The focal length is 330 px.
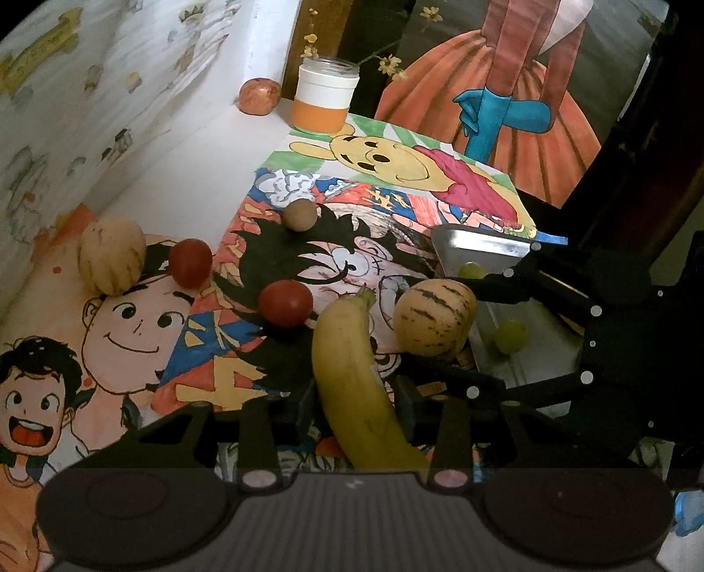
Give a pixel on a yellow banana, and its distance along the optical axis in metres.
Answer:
(352,387), 0.148 metres

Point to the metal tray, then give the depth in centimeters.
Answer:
(480,244), 31.8 centimeters

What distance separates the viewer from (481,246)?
12.53 inches

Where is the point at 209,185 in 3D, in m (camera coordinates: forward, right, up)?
(0.280, -0.142, 0.117)

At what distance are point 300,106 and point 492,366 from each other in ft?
1.323

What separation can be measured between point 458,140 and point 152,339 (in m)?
0.783

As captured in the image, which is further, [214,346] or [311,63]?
[311,63]

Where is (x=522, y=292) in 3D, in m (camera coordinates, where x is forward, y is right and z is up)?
(0.187, 0.105, 0.008)

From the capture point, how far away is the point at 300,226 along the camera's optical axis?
25.8cm

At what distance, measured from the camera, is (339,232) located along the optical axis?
0.932 ft

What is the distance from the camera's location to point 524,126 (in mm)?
646

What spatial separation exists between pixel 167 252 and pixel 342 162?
0.808 feet

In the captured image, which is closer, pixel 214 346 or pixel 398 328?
pixel 214 346

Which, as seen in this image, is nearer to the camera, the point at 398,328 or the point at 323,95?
the point at 398,328

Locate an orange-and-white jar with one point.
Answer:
(324,99)

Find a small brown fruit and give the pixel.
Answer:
(300, 214)

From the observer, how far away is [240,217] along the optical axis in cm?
26.0

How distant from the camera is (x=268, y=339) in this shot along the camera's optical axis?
7.63 inches

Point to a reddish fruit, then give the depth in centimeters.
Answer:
(260, 96), 39.3 centimeters

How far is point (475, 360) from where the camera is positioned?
21.0 cm

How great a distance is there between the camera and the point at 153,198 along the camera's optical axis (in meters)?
0.247

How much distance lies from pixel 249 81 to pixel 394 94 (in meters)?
0.385
